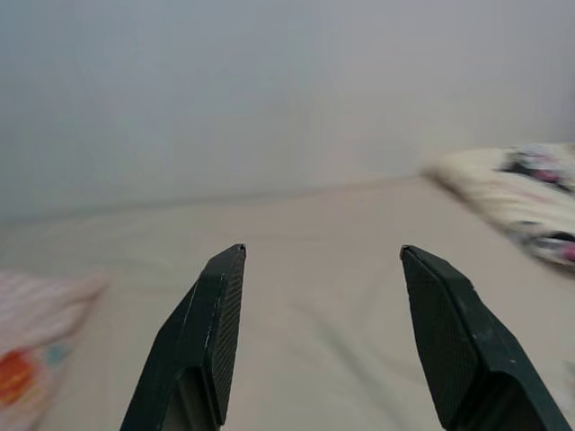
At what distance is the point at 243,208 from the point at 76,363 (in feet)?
1.590

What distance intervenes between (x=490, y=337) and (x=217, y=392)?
0.179 feet

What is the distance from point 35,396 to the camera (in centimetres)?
45.5

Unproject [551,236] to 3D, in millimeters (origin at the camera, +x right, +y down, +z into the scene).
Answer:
(569, 56, 773)

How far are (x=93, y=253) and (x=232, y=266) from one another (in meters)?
0.825

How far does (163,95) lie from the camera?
32.36 inches

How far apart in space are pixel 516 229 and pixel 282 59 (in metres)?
0.669

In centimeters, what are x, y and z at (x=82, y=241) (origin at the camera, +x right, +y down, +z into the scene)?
(-47.2, 7.0, 83.2)

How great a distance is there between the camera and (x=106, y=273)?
2.482 ft

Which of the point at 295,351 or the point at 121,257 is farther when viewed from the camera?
the point at 121,257

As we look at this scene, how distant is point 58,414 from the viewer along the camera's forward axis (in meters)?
0.506

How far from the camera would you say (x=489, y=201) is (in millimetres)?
901

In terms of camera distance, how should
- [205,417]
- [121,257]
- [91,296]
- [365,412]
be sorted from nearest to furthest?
[205,417] → [365,412] → [91,296] → [121,257]

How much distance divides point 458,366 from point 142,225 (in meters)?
0.884

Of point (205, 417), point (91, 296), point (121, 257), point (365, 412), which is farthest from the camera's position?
point (121, 257)

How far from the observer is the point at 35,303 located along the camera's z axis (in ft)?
1.730

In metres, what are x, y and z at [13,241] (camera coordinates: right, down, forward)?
(-0.634, 0.073, 0.834)

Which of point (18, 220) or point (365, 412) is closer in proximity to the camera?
point (365, 412)

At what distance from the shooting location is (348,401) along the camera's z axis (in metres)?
0.493

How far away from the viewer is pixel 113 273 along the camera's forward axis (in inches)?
29.73

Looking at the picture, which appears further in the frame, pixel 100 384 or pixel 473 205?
pixel 473 205

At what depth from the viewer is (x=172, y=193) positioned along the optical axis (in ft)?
3.038

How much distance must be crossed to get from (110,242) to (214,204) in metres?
0.261
